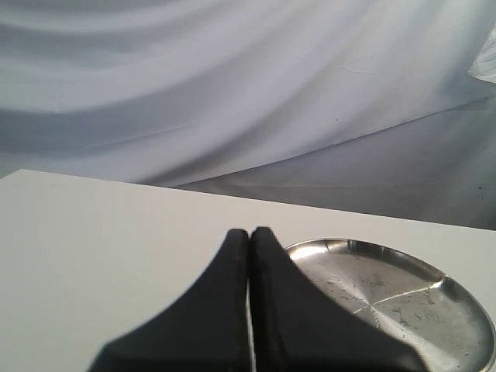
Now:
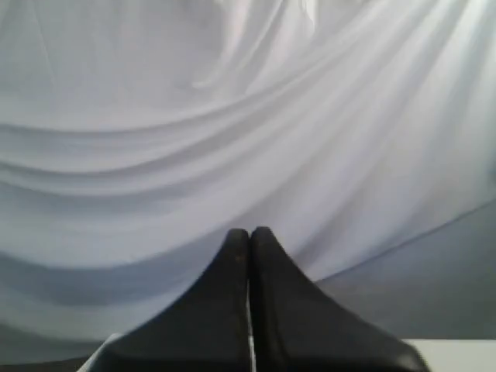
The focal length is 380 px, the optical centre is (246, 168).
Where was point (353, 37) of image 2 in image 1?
out of view
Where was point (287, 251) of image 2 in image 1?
[229, 131]
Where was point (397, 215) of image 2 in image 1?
[345, 113]
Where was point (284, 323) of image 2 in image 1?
on the gripper
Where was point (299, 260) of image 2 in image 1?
[240, 143]
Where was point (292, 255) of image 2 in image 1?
[234, 136]
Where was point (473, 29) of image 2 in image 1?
out of view
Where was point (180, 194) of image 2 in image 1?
[121, 45]
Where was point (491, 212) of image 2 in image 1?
[432, 125]
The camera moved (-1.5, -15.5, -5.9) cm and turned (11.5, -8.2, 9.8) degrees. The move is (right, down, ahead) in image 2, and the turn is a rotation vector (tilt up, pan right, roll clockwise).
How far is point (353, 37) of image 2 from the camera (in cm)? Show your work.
Match in image 1: out of view, so can't triangulate
Depth ~ 114.3 cm
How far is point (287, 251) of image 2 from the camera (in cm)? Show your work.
Match in image 1: (229, 131)
Lens distortion: small
With the camera's turn undone = (229, 131) rotated by (-11.5, 8.2, -9.8) degrees = (284, 206)
Disparity in y = 206 - 251 = -45 px
Pixels from centre = 206 - 168 = 38 px
Depth = (focal length * move down - pixels from centre * move ahead) / disparity = (380 * (-15.5) - 38 * (-5.9)) / (-45) = (-5890 - (-224.2)) / (-45) = -5665.8 / (-45) = 125.9 cm
